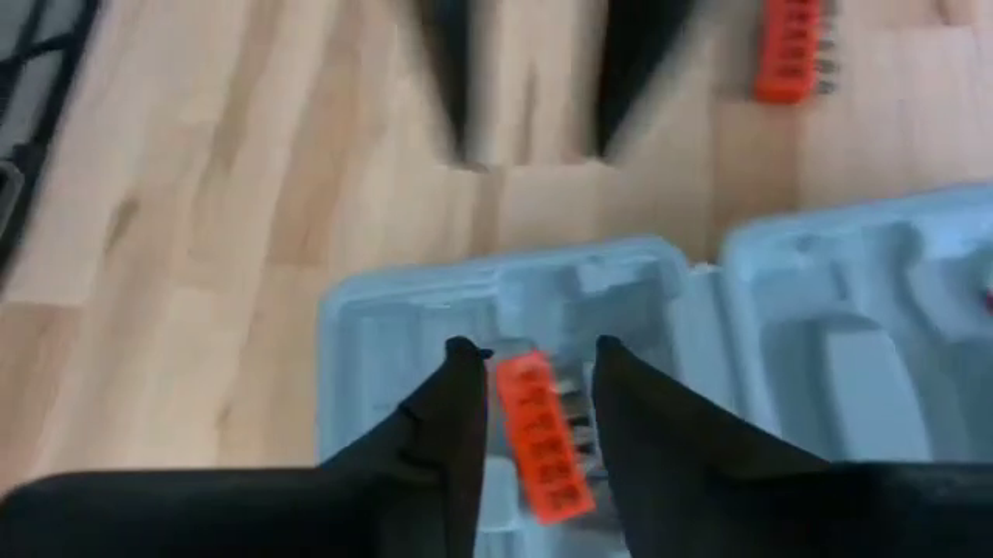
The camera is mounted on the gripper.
The approach depth from the fingertips to the red bit strip seen at x=542, y=442 is about 2.9 centimetres.
For the fingers to point right at the red bit strip seen at x=542, y=442, the wrist-cam view says move down.
